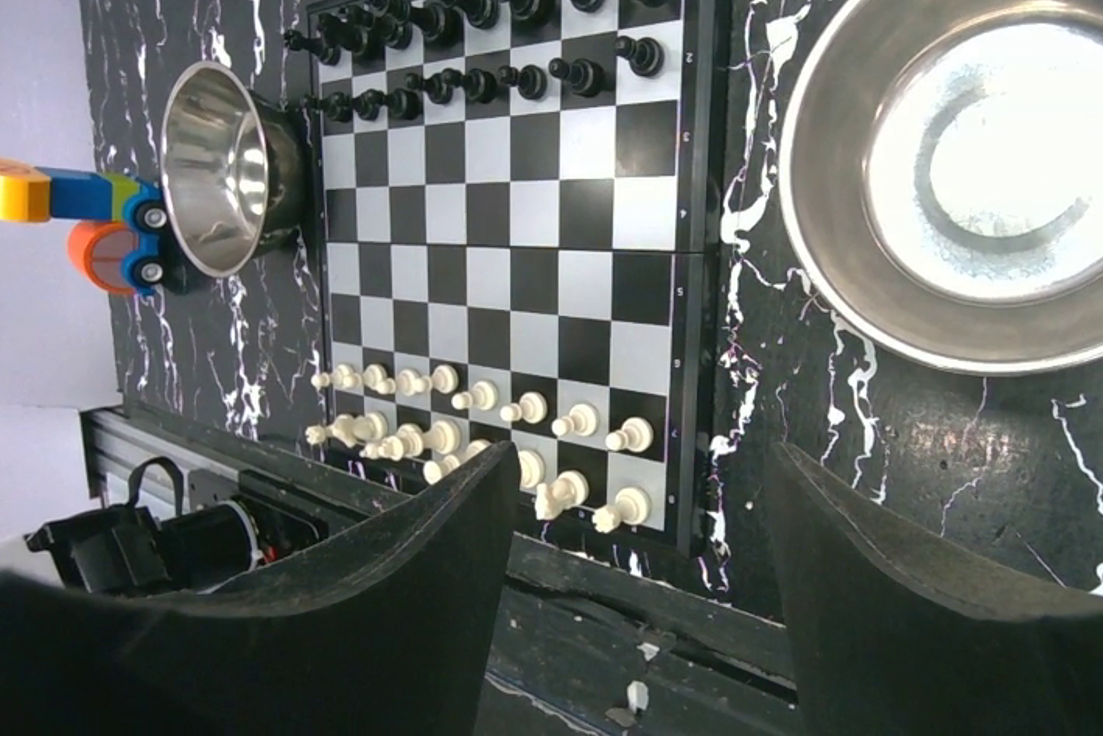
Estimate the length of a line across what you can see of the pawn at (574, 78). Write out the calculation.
Actual size ≈ 2.3 cm
Endpoints: (556, 78), (605, 78)
Size in the image = 605 − 556 = 49 px
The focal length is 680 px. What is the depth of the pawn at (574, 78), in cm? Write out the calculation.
Depth = focal length × actual size ÷ size in the image = 680 × 2.3 ÷ 49 = 31.9 cm
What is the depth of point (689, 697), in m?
0.34
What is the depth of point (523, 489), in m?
0.36
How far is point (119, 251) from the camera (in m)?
0.55
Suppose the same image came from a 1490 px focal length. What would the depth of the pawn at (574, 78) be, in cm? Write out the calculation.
Depth = focal length × actual size ÷ size in the image = 1490 × 2.3 ÷ 49 = 69.9 cm
